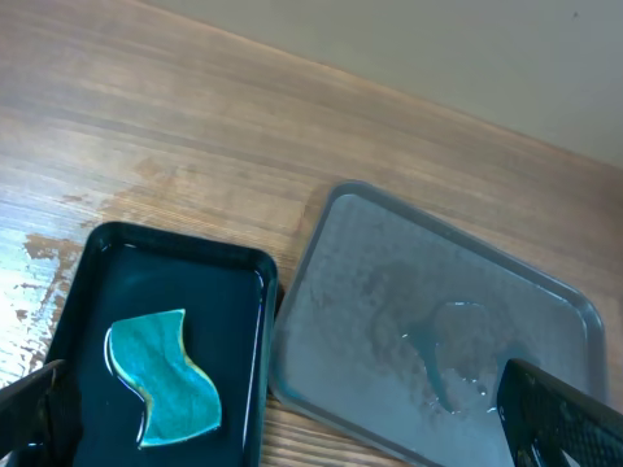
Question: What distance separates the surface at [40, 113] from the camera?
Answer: 47.7 centimeters

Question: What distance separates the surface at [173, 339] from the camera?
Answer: 36.9 centimeters

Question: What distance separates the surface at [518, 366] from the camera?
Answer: 9.1 centimeters

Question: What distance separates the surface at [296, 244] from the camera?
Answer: 49.9 centimeters

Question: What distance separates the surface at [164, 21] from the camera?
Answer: 61.3 centimeters

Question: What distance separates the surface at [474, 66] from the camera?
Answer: 64.6 centimeters

